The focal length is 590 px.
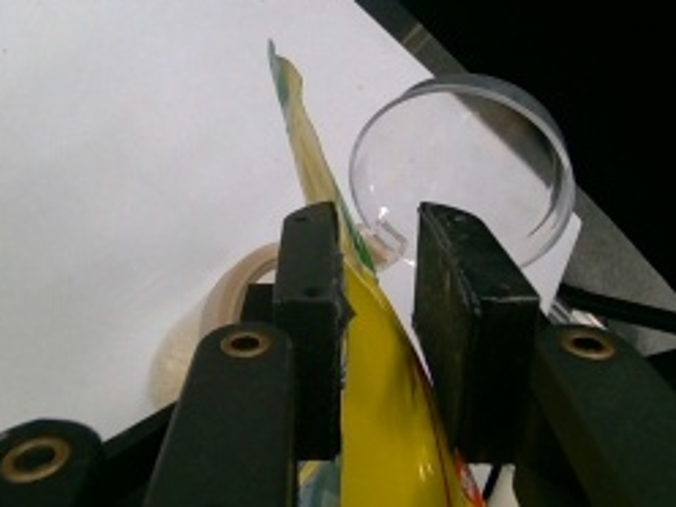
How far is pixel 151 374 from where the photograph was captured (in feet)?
0.910

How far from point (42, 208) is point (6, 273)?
3.7cm

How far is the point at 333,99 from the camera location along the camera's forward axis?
1.322 ft

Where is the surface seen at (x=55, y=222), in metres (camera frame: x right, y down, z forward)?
(-0.136, -0.015, 0.280)

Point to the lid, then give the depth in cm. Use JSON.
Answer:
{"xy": [478, 164], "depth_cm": 21.5}

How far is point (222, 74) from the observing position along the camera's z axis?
36.3 cm

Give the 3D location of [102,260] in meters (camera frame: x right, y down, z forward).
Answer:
(-0.115, 0.003, 0.285)

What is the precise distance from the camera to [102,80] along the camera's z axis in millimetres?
320

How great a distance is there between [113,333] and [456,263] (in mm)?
227

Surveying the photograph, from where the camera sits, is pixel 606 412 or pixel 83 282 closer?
pixel 606 412

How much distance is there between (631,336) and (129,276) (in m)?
1.458

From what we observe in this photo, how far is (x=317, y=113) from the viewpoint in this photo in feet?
1.282

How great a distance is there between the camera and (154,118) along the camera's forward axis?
328 mm

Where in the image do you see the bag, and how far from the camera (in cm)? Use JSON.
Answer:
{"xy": [382, 451], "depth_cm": 8.5}

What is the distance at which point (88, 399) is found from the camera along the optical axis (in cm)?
26.0

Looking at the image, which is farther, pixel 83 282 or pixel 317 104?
pixel 317 104

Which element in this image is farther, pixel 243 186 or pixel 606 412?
pixel 243 186

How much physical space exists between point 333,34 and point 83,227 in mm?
238

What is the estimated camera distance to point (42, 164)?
0.942 ft
